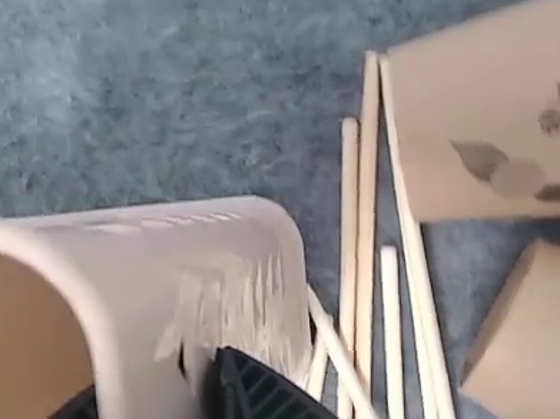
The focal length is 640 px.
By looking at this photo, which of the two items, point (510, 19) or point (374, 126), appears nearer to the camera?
point (510, 19)

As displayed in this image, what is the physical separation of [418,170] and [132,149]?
0.375 ft

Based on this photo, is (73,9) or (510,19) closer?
(510,19)

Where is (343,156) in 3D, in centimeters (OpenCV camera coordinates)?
(2.2, -1.9, 23.3)

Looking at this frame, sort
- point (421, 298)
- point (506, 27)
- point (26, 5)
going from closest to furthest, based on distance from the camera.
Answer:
point (506, 27) → point (421, 298) → point (26, 5)

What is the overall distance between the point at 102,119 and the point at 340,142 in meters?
0.09

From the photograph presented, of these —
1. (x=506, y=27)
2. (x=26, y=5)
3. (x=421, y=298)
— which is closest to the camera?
(x=506, y=27)

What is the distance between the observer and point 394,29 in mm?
231

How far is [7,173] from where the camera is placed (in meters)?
0.25

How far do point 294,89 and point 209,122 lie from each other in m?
0.03

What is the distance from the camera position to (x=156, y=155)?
0.24 m

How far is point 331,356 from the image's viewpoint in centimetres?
23.0

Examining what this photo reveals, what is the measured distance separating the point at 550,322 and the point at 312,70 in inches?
4.60

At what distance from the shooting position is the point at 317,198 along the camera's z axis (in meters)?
0.23

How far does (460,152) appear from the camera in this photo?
17.6cm

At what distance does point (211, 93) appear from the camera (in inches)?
9.49

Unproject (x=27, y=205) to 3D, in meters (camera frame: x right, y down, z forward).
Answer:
(-0.100, -0.002, 0.252)

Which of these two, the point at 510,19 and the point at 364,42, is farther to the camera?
the point at 364,42

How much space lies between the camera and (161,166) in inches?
9.61

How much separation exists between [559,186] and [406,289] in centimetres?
7.4

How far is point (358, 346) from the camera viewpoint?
9.12 inches

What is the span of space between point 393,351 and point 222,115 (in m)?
0.11

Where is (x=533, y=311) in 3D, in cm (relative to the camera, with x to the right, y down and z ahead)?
(6.9, 2.8, 17.8)
